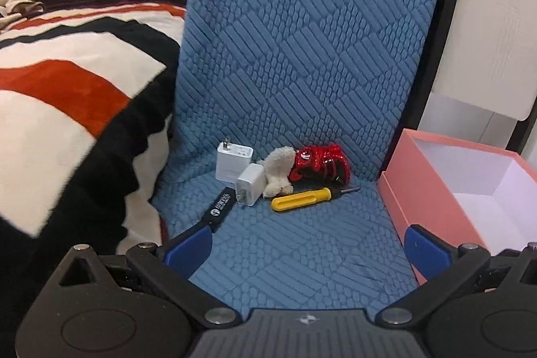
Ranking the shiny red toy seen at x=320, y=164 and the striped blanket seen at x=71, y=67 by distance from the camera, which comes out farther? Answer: shiny red toy
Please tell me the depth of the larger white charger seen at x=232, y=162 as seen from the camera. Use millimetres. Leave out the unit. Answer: 427
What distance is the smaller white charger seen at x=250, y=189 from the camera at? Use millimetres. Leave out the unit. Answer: 396
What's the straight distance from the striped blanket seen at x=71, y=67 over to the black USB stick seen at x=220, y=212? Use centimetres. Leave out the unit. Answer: 27
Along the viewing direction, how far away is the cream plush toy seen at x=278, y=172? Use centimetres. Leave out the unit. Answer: 42
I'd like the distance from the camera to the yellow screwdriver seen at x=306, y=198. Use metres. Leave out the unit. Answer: 0.43
